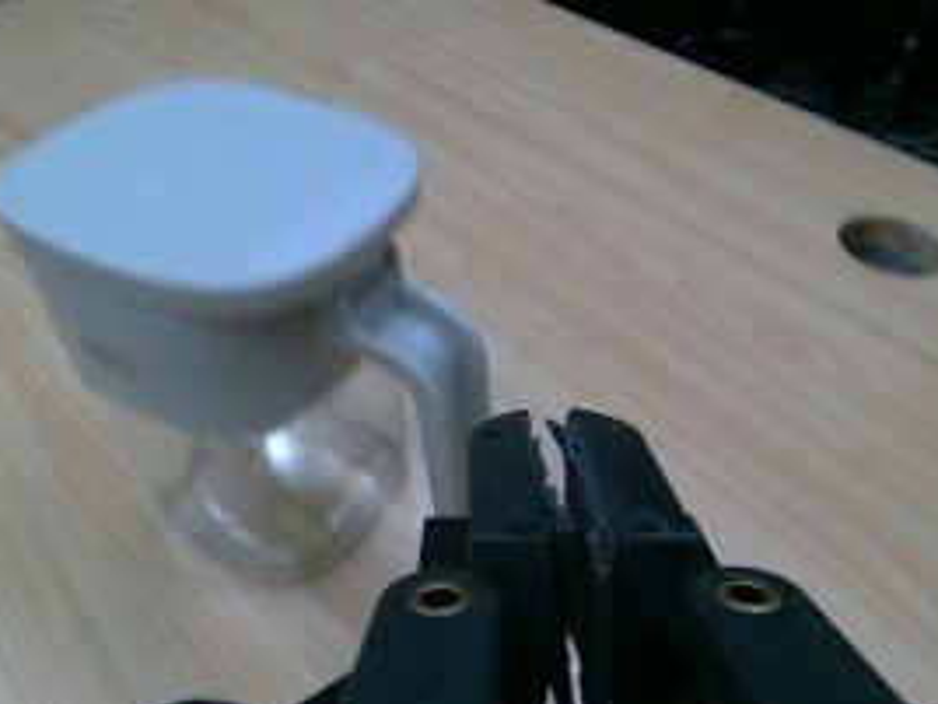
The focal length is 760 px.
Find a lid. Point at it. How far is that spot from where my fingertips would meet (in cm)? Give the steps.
Where the fingertips would meet: at (545, 464), depth ≈ 11.2 cm
Lid: at (222, 183), depth ≈ 16.8 cm
Forward = object depth − fingertip depth = 16.8 − 11.2 = 5.6 cm
Right of the fingertips ≈ -6.7 cm
Down from the fingertips ≈ -5.9 cm
Distance = √(forward² + right² + down²) = √(5.6² + (-6.7)² + (-5.9)²) = 10.5 cm
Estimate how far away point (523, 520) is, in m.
0.080
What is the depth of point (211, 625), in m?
0.219
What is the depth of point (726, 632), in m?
0.064
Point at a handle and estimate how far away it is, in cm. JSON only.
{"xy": [390, 323], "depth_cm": 17.4}
